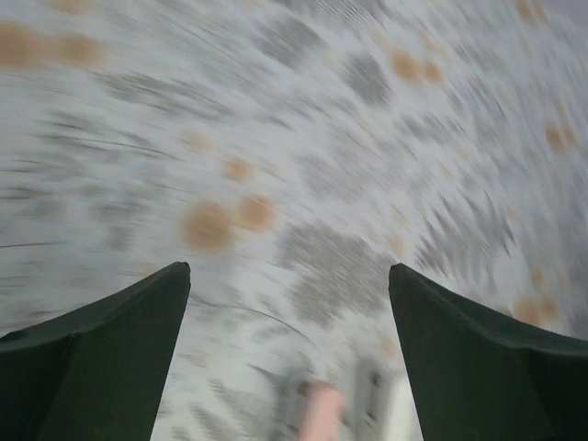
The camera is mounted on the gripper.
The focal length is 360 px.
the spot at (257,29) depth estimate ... 32.8 cm
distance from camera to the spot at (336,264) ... 31.3 cm
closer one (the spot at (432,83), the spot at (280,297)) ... the spot at (280,297)
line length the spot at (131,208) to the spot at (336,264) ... 17.0 cm
